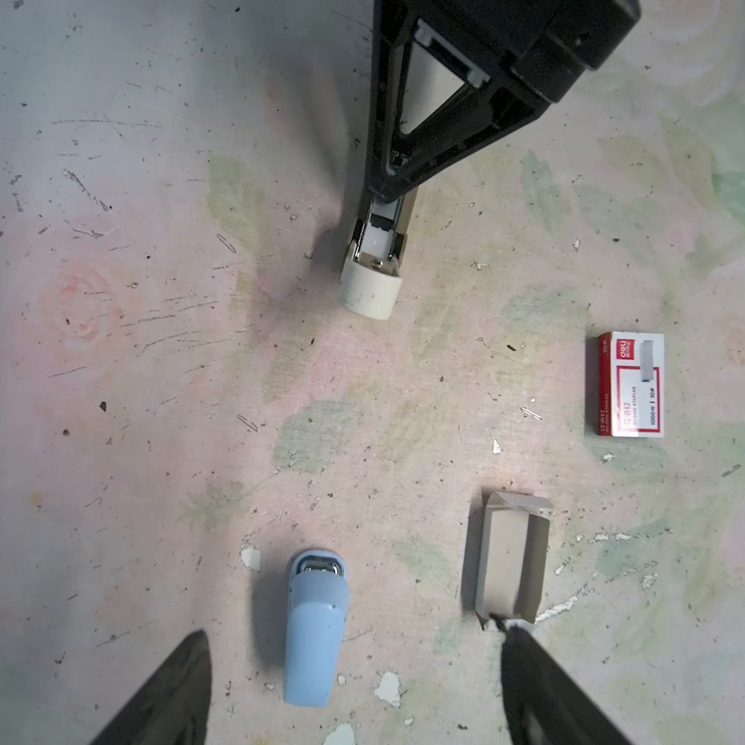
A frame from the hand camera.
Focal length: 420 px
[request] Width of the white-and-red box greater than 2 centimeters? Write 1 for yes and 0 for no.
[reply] 1
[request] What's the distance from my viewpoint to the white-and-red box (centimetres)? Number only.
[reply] 22.0
